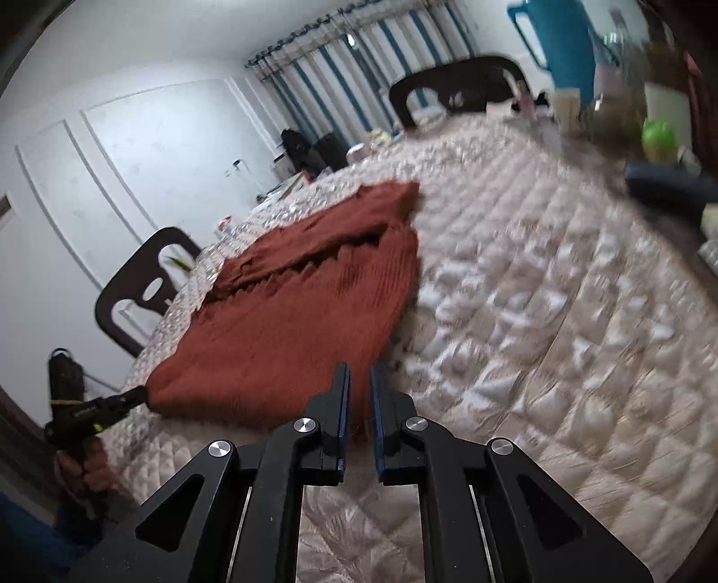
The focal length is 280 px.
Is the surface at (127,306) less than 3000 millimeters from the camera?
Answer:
yep
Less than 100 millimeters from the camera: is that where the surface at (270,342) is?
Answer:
nope
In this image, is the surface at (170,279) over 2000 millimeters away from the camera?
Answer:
nope
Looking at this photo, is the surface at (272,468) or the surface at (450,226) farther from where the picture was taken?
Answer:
surface at (450,226)
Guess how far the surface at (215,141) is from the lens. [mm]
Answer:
2244
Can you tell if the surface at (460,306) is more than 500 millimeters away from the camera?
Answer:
nope
